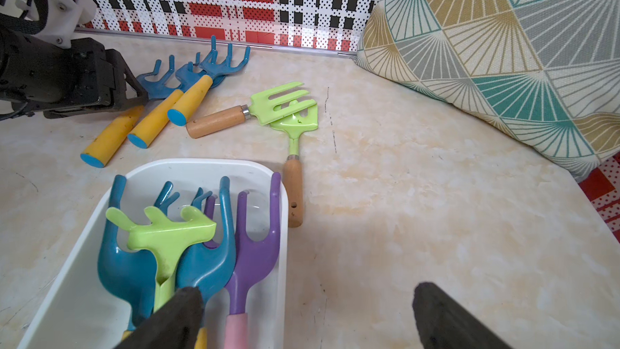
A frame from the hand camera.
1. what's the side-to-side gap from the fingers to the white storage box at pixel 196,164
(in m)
0.112 metres left
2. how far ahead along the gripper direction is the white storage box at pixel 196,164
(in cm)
14.6 centimetres
